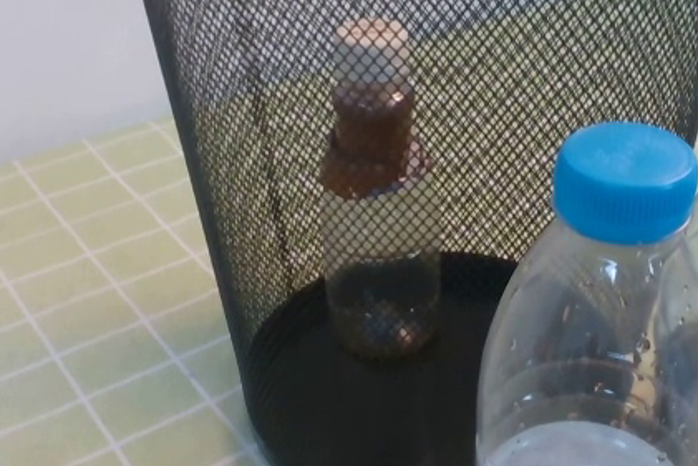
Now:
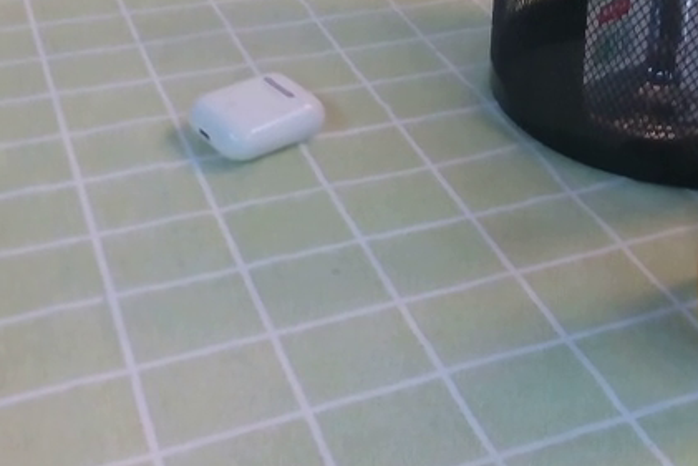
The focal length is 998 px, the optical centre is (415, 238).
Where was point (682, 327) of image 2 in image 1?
out of view
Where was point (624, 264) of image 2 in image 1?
out of view
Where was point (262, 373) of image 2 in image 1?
out of view
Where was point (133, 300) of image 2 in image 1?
out of view
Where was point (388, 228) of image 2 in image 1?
out of view
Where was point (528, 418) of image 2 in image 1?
out of view
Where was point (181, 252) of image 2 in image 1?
out of view
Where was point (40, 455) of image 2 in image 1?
out of view
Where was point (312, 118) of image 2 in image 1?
out of view
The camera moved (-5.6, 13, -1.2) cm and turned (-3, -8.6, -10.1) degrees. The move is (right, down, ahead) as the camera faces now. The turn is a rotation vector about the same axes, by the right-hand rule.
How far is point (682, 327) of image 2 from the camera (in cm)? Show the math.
Same point in image 1: out of view, so can't triangulate
Estimated depth ≈ 36.5 cm
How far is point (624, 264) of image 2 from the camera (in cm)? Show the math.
Same point in image 1: out of view, so can't triangulate
Estimated depth ≈ 39.4 cm
